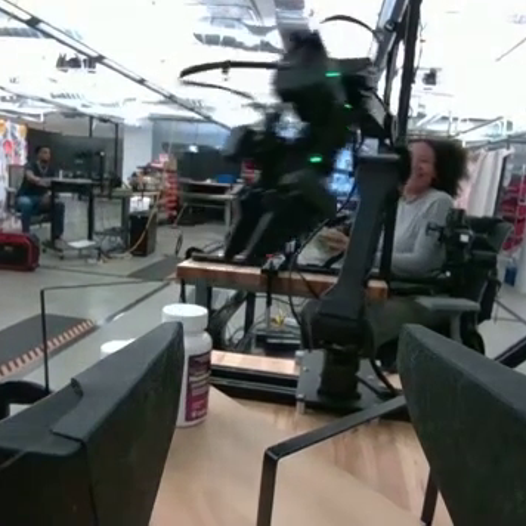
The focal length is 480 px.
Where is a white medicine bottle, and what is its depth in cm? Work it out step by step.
Location: (200, 346)
Opposite edges: (183, 304), (200, 421)
Apparent size = √((200 − 183)² + (421 − 304)²) = 118 px
Physical size ≈ 13.9 cm
Distance = focal length × physical size ÷ apparent size = 480 × 13.9 ÷ 118 = 56.5 cm
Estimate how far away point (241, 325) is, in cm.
281.0
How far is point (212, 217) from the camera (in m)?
5.681
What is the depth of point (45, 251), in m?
5.471
